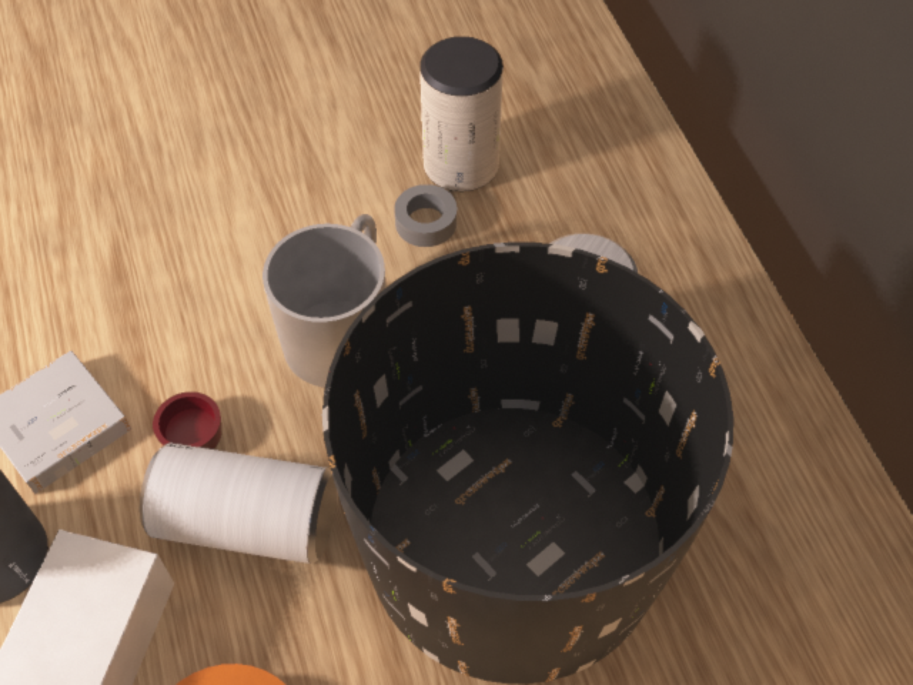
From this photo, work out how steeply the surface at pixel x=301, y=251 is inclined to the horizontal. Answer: 89 deg
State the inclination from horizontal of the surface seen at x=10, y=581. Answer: 90 deg
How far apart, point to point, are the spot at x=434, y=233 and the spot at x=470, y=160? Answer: 7 cm
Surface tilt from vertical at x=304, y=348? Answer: 2 deg
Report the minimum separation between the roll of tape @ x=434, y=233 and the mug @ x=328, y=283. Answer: 4 cm
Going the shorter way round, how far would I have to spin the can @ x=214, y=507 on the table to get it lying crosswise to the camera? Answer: 10 deg
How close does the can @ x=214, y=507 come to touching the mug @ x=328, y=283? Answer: 8 cm
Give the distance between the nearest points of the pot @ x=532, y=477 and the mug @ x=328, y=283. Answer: 6 cm
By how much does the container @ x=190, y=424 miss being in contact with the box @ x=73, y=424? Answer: 2 cm
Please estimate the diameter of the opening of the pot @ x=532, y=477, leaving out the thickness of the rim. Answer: 23 cm
